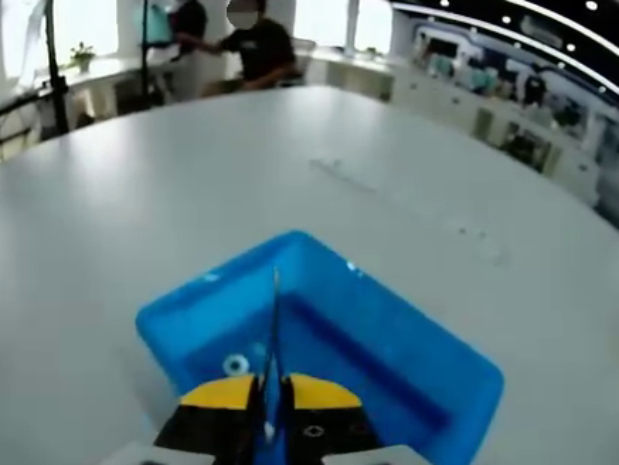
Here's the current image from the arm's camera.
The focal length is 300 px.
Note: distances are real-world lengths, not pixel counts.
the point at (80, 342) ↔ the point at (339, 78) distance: 321.9 cm
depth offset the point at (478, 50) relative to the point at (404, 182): 349.8 cm
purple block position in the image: not in view
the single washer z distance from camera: 17.3 cm
